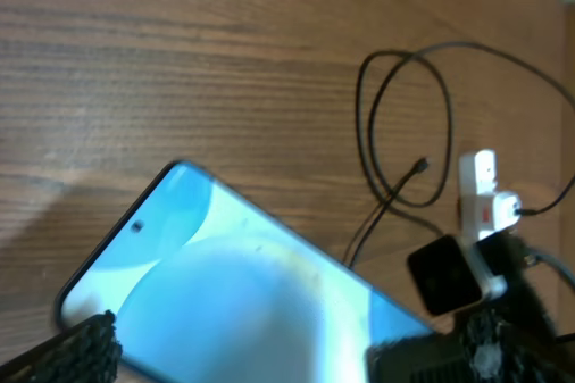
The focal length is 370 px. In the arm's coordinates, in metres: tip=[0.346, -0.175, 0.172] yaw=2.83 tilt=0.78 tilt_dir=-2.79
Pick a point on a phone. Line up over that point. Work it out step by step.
Phone: pixel (252, 322)
Spot straight below the gripper: (216, 306)
Offset right in the picture ~ 0.013 m
Offset up in the picture ~ -0.006 m
Picture right, in the arm's axes = (cos(yaw), sin(yaw)) = (cos(2.83), sin(2.83)) = (-0.952, 0.307)
Picture up, in the arm's axes = (-sin(yaw), cos(yaw)) = (-0.307, -0.952)
Move = offset right * picture right + offset up * picture up = 0.013 * (-0.952, 0.307) + (-0.006) * (-0.307, -0.952) = (-0.011, 0.010) m
Target = tip + move = (0.346, -0.175) + (-0.011, 0.010) = (0.335, -0.165) m
Length of the move = sqrt((-0.011)**2 + 0.010**2) = 0.015 m
Lined up to begin with (within 0.02 m)? 0.015 < 0.02, so yes
